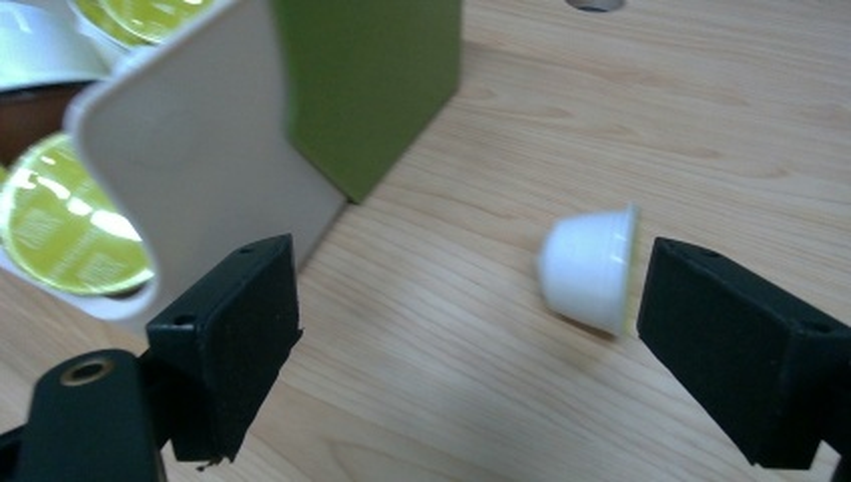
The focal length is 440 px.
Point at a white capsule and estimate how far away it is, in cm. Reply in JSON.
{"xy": [591, 268], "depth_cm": 14.9}
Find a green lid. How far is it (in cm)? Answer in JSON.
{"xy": [366, 83], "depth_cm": 19.0}
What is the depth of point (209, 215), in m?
0.137
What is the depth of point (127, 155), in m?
0.105
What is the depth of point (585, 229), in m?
0.159
